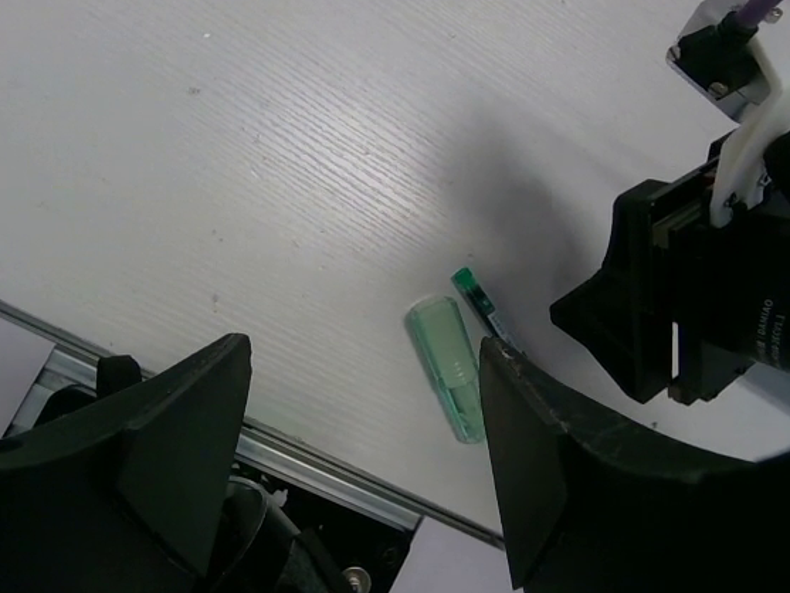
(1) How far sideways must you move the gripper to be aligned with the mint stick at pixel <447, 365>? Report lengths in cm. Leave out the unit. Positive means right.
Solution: +4.0
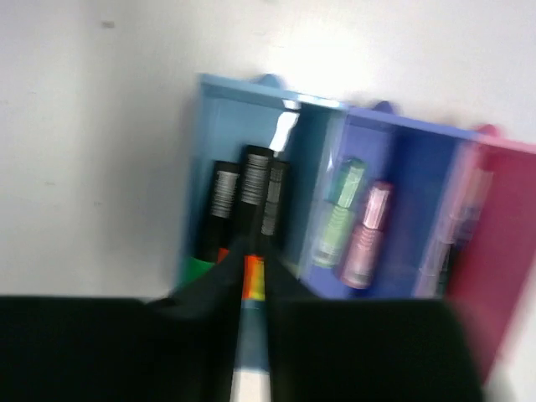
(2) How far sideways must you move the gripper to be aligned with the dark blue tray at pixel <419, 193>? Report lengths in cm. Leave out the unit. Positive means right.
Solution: +10.4
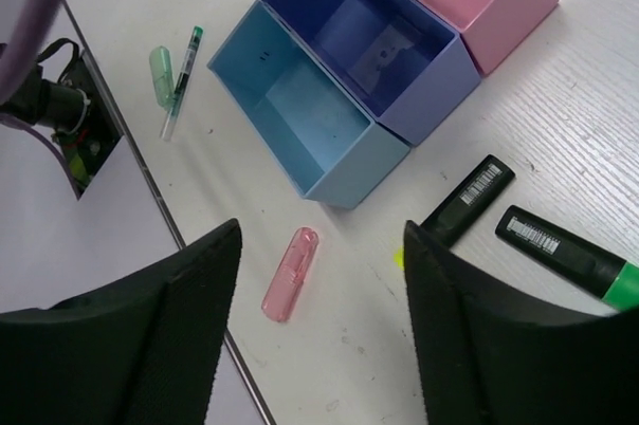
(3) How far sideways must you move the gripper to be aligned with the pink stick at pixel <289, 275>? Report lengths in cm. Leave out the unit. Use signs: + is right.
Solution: -3.8
